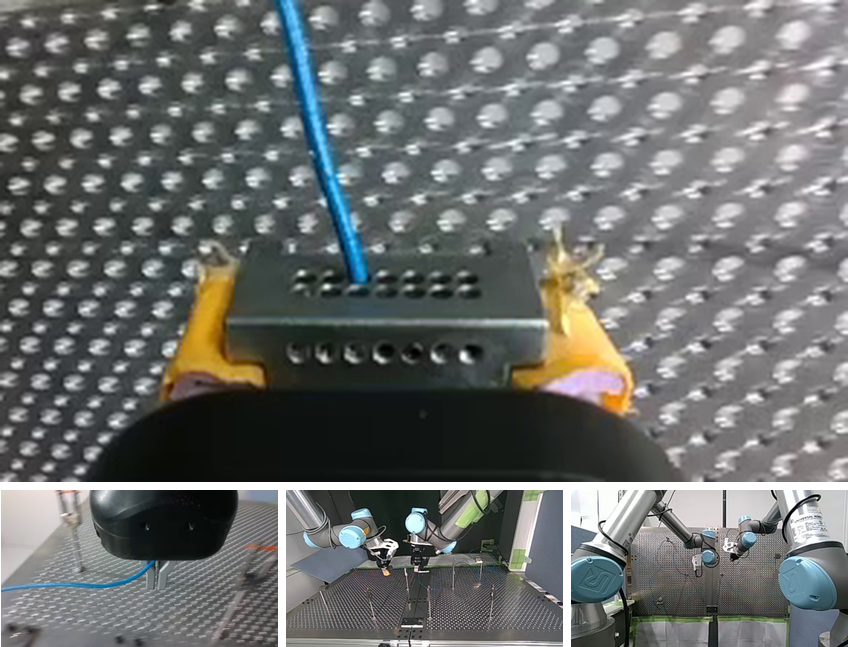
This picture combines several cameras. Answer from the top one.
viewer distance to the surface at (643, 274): 35.2 centimetres
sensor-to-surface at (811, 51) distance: 31.1 centimetres
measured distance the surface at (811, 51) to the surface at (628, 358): 13.6 centimetres
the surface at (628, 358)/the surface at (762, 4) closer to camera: The surface at (762, 4)
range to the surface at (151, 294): 42.2 centimetres
